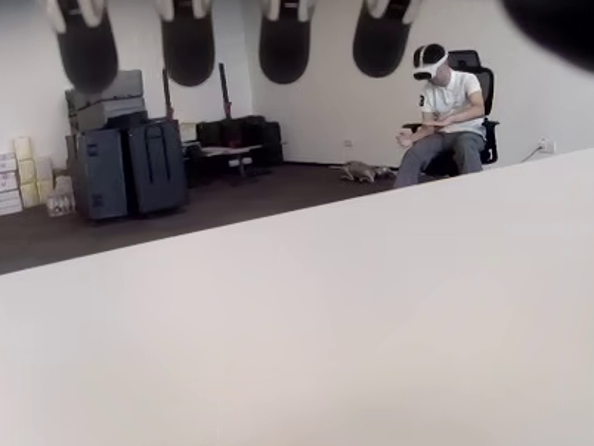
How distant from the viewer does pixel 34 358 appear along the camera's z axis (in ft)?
0.91

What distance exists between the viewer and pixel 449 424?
18.7cm

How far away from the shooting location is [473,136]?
3677 mm

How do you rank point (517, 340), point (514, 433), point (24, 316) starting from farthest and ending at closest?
point (24, 316), point (517, 340), point (514, 433)

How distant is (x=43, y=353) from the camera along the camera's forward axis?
0.933 feet

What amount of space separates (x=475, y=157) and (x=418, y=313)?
3.62m

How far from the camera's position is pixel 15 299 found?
15.43 inches

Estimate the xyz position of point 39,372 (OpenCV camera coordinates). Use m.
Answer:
(-0.117, 0.068, 0.258)

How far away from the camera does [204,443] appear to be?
19.1 centimetres

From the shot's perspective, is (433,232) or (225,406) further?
(433,232)

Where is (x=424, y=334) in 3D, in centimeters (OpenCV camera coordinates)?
(5.7, 4.9, 26.7)

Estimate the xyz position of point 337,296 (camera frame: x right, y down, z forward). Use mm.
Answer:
(22, 40, 337)

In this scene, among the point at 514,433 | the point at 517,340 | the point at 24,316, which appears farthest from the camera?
the point at 24,316

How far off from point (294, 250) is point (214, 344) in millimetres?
181

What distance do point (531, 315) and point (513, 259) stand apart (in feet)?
0.34

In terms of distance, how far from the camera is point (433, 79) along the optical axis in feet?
11.32

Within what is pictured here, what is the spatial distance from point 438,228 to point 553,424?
31.2 cm

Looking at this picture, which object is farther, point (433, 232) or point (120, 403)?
point (433, 232)

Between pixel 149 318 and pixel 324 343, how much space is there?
10.9 cm

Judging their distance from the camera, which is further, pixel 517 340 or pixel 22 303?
pixel 22 303

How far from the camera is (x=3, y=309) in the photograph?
1.208ft

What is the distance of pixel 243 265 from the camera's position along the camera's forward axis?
0.42 metres

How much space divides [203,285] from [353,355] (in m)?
0.15
